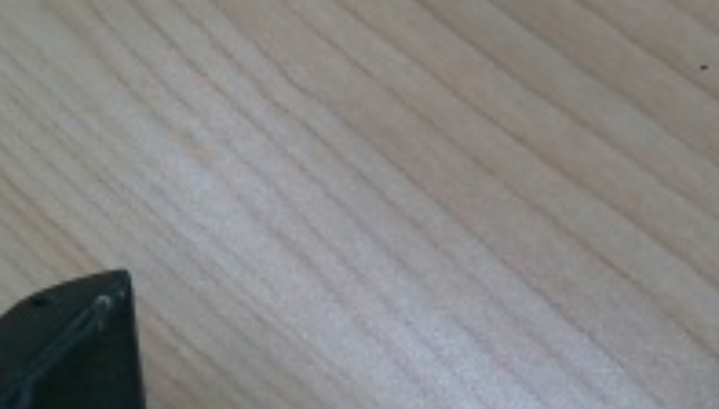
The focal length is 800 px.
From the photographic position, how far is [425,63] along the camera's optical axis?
0.130 metres

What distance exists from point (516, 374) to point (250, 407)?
35 millimetres

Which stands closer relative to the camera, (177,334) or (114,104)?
(177,334)

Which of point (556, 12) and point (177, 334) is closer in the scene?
point (177, 334)

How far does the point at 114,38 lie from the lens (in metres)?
0.137

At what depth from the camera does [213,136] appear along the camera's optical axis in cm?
12.5

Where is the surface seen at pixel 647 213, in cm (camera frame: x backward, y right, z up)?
(-11.3, 4.2, -0.1)

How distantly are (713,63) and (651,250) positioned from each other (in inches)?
1.46

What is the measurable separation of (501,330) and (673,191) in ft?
0.113

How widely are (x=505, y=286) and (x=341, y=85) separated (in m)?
0.043

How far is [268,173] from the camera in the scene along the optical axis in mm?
121

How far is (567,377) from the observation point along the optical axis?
0.330ft

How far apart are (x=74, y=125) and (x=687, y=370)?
0.097m

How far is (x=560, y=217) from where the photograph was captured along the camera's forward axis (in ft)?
0.372

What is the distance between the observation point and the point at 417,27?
0.440 ft

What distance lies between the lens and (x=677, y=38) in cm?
12.9

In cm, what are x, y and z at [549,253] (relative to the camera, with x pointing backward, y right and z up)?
(-11.0, 2.7, -0.7)

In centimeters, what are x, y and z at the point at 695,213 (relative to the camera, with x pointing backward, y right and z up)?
(-11.2, 4.9, -0.1)

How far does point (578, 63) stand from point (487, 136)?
0.83 inches

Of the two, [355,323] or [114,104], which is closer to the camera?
[355,323]

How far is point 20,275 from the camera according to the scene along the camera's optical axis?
11.5cm
